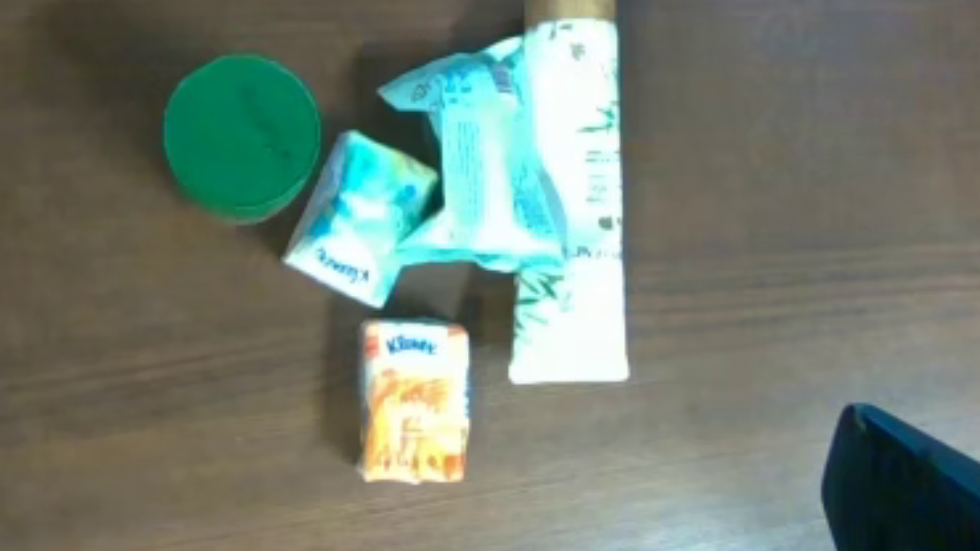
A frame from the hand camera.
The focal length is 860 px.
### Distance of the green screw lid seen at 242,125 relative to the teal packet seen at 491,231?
12.8 cm.

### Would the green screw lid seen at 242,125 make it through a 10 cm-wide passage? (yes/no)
Yes.

